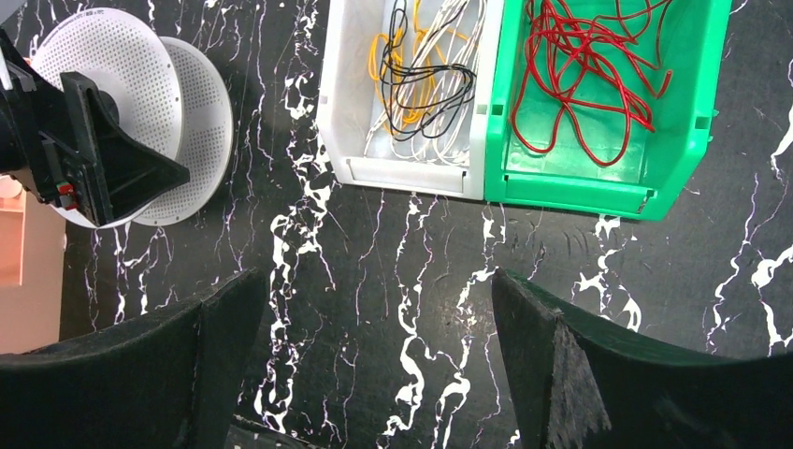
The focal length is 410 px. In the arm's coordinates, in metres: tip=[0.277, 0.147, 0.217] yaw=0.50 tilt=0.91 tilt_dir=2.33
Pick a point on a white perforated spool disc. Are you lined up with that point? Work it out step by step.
White perforated spool disc: pixel (103, 44)
Where the gripper would land if lowered straight down: (462, 247)
Offset right in the image ≈ -0.307 m
Offset up in the image ≈ 0.184 m
Image right, in the arm's axes = (cos(yaw), sin(yaw)) = (cos(0.50), sin(0.50)) = (0.878, 0.479)
Image up, in the arm's axes = (-sin(yaw), cos(yaw)) = (-0.479, 0.878)
Move = offset right × image right + offset up × image up = -0.307 × (0.878, 0.479) + 0.184 × (-0.479, 0.878) = (-0.358, 0.014) m
Goal = tip + move = (0.277, 0.147) + (-0.358, 0.014) = (-0.081, 0.161) m
Distance to move = √((-0.358)² + 0.014²) = 0.358 m
Lined up (within 0.02 m)? 0.358 ≥ 0.02, so no
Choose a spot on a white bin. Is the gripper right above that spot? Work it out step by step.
White bin: pixel (370, 167)
Where the gripper would land if lowered straight down: (462, 247)
Offset right in the image ≈ -0.064 m
Offset up in the image ≈ 0.065 m
Image right, in the arm's axes = (cos(yaw), sin(yaw)) = (cos(0.50), sin(0.50)) = (0.878, 0.479)
Image up, in the arm's axes = (-sin(yaw), cos(yaw)) = (-0.479, 0.878)
Move = offset right × image right + offset up × image up = -0.064 × (0.878, 0.479) + 0.065 × (-0.479, 0.878) = (-0.087, 0.026) m
Goal = tip + move = (0.277, 0.147) + (-0.087, 0.026) = (0.190, 0.173) m
Distance to move = √((-0.087)² + 0.026²) = 0.091 m
Lined up (within 0.02 m)? 0.091 ≥ 0.02, so no
